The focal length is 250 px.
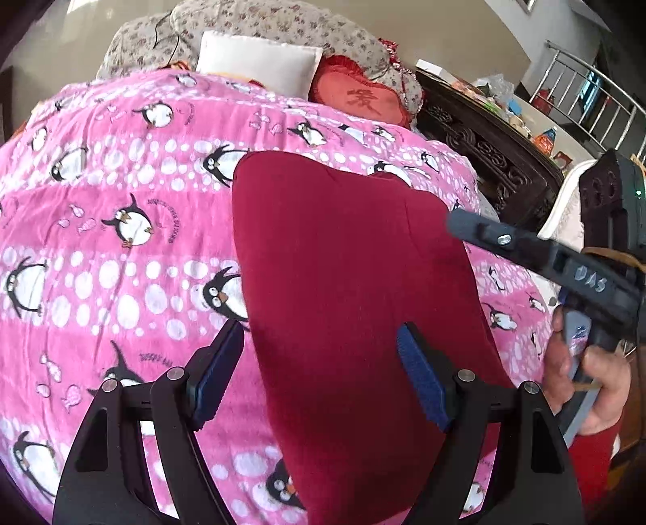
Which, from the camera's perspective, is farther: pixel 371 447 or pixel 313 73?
pixel 313 73

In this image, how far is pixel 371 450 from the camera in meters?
0.093

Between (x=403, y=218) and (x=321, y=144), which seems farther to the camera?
(x=321, y=144)

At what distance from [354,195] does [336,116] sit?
0.301 metres

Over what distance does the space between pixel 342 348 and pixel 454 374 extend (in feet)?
0.195

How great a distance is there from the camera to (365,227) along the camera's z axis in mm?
167

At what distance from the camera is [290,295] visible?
12.8cm

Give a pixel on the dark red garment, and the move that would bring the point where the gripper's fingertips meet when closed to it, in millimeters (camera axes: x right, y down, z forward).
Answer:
(355, 282), offset (21, -24, 10)

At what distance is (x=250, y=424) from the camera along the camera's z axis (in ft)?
0.402

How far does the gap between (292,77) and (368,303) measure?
784 millimetres

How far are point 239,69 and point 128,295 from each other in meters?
0.721

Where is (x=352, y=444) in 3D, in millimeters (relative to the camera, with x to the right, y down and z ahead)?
(16, 85, 94)

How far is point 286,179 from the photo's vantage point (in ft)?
0.543

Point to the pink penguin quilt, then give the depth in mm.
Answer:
(120, 242), 154 mm

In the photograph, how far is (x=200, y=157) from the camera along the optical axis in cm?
21.5

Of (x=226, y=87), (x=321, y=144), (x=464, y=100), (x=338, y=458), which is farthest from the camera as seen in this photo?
(x=464, y=100)

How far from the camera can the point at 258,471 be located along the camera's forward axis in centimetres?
10.5

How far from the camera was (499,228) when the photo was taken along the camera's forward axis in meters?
0.116

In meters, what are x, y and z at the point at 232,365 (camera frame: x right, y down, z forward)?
(-0.036, 0.042, 0.093)
